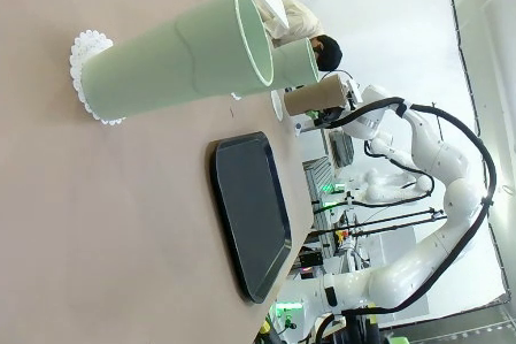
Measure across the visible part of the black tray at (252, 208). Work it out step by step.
True size ~ 28.2 cm
Opposite edges: (234, 138), (271, 288)
Apparent size = sqrt((271 - 234)**2 + (288 - 138)**2) = 154 px
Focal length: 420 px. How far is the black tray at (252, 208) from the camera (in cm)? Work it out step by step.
Distance = focal length * true size / apparent size = 420 * 28.2 / 154 = 76.9 cm
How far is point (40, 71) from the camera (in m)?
0.280
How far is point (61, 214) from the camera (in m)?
0.286
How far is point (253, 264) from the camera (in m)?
0.700
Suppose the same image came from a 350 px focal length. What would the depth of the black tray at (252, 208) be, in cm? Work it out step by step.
Distance = focal length * true size / apparent size = 350 * 28.2 / 154 = 64.1 cm
